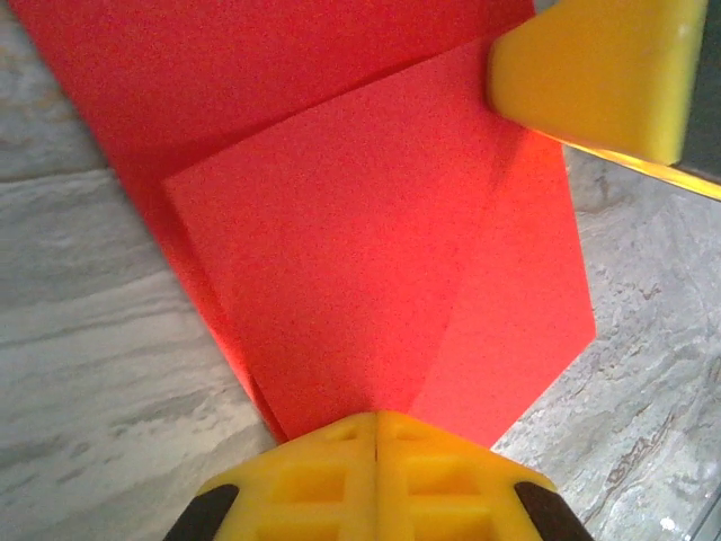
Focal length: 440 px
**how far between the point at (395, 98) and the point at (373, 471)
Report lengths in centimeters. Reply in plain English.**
Best guess: 6.5cm.

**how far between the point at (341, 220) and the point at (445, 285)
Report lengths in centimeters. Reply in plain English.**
Best guess: 3.1cm.

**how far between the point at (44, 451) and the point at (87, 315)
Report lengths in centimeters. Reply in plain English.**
Best guess: 2.0cm.

